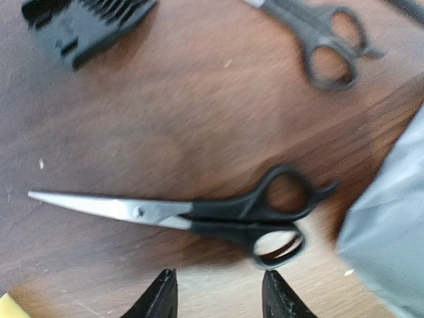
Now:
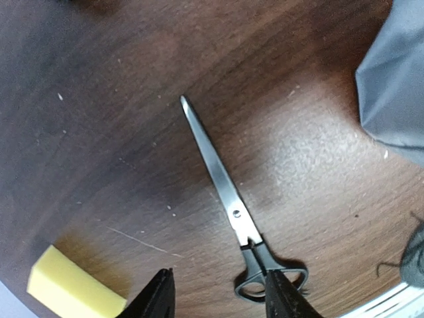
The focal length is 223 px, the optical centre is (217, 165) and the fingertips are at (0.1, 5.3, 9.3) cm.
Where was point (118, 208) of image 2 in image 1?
[89, 288]
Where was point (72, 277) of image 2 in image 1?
out of view
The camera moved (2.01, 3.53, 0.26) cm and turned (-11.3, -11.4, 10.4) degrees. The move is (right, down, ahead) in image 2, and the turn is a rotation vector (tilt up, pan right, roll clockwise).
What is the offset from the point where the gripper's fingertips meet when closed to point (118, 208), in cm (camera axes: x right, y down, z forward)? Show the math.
Same point in image 1: (89, 288)
Lens distortion: too large to triangulate
Estimated depth ≈ 12.9 cm
Right of the camera ≈ -6.2 cm
Down from the camera ≈ 2.7 cm
From the fingertips = (right, down, depth) − fingertips = (-6.2, 2.7, 12.9) − (0.1, 5.3, 9.3) = (-6.3, -2.6, 3.6) cm
Between the fingers? no
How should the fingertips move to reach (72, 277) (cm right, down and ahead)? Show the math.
Same point in image 1: out of view, so can't triangulate
Estimated depth ≈ 14.5 cm
Right of the camera ≈ -12.3 cm
Down from the camera ≈ 9.4 cm
From the fingertips = (right, down, depth) − fingertips = (-12.3, 9.4, 14.5) − (0.1, 5.3, 9.3) = (-12.4, 4.1, 5.2) cm
Between the fingers? no
